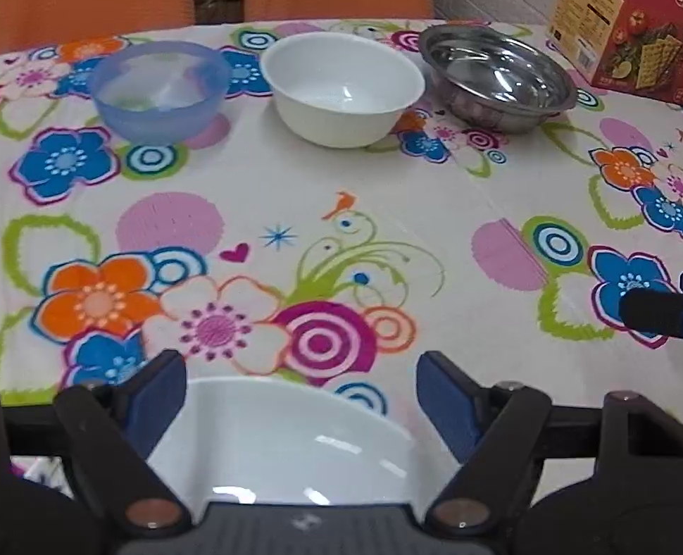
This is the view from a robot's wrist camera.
**Question:** So is the red cracker box @ x=646, y=35 further from the camera than 30 in, would you say?
(A) No
(B) Yes
**Answer:** (A) No

**Question:** Tell me the distance between the white bowl @ x=341, y=89 and the blue plastic bowl @ x=158, y=89.
(A) 3.8 in
(B) 8.5 in
(C) 5.7 in
(D) 2.6 in
**Answer:** (C) 5.7 in

**Question:** In terms of depth, which comes first from the camera: the tabletop @ x=294, y=215 or the white bowl @ x=341, y=89?
(A) the tabletop
(B) the white bowl
**Answer:** (A) the tabletop

**Question:** Which is farther away in this picture, the steel bowl @ x=498, y=77 or the blue plastic bowl @ x=158, y=89?
(A) the blue plastic bowl
(B) the steel bowl
**Answer:** (B) the steel bowl

**Question:** From the camera's point of view, how much farther is the spot at pixel x=338, y=84 than the spot at pixel x=546, y=380?
(A) 5.1 in
(B) 2.4 in
**Answer:** (A) 5.1 in

**Question:** Check the photo: how much farther is the spot at pixel x=304, y=13 than the spot at pixel x=669, y=189?
(A) 18.2 in
(B) 25.9 in
**Answer:** (A) 18.2 in

